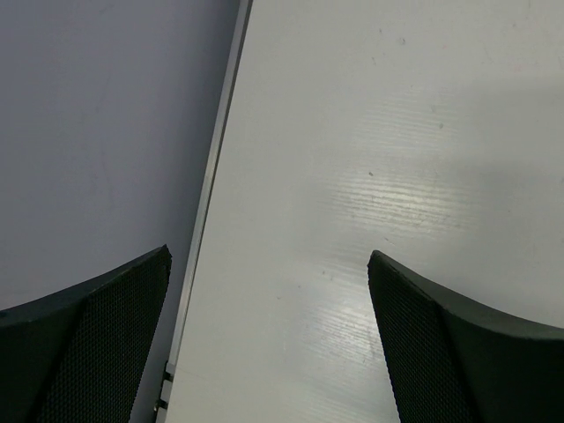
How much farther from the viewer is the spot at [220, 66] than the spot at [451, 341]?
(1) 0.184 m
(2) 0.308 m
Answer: (2) 0.308 m
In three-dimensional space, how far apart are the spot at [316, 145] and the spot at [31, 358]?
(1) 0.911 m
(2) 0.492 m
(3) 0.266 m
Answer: (3) 0.266 m
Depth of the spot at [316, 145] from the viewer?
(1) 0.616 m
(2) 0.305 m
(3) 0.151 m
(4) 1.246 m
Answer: (2) 0.305 m
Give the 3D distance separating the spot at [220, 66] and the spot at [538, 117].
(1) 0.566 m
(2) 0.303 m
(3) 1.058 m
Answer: (2) 0.303 m
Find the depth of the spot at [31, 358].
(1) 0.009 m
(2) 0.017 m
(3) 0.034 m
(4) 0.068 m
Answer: (4) 0.068 m
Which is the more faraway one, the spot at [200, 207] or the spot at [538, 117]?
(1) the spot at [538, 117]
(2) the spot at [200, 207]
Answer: (2) the spot at [200, 207]
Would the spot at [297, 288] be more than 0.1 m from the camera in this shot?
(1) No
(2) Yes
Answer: (2) Yes
